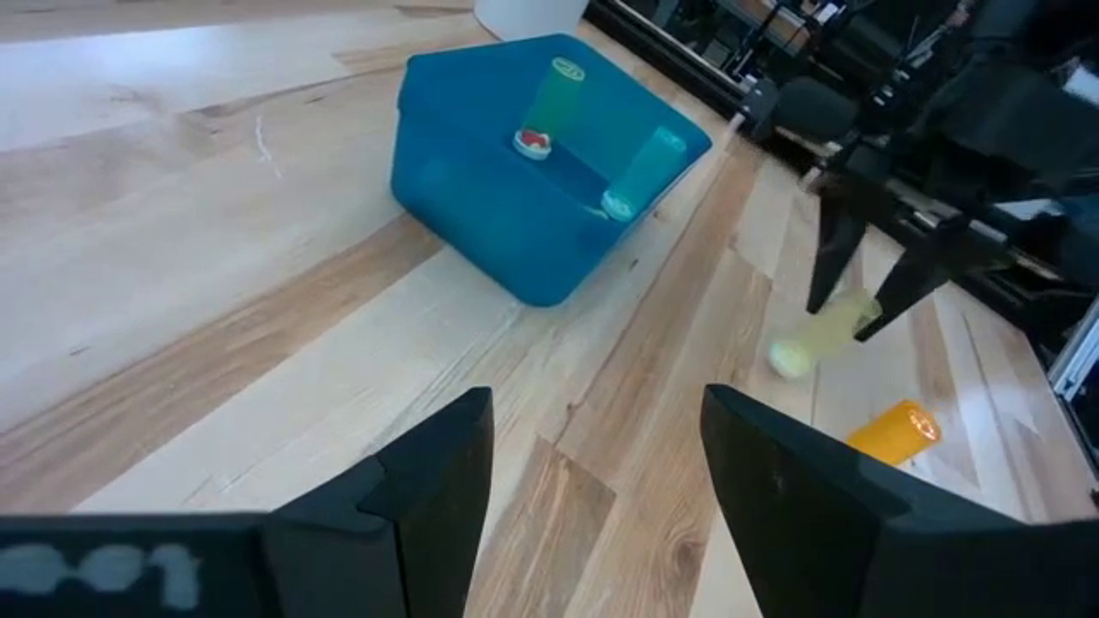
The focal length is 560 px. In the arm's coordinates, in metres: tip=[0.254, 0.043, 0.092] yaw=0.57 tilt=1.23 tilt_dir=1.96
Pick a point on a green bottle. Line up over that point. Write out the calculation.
Green bottle: at (562, 95)
Where the gripper would land: (433, 597)
Error right in the picture ≈ 0.014 m
Error up in the picture ≈ 0.289 m
Picture right, in the arm's axes = (cos(yaw), sin(yaw)) = (cos(0.57), sin(0.57)) = (0.842, 0.540)
Picture up, in the arm's axes = (-sin(yaw), cos(yaw)) = (-0.540, 0.842)
Move = error right * picture right + error up * picture up = 0.014 * (0.842, 0.540) + 0.289 * (-0.540, 0.842) = (-0.144, 0.251) m
New position = tip + move = (0.254, 0.043) + (-0.144, 0.251) = (0.110, 0.294) m
Length of the move = sqrt((-0.144)^2 + 0.251^2) = 0.289 m
Lined up before the move (within 0.02 m)? 0.289 >= 0.02, so no
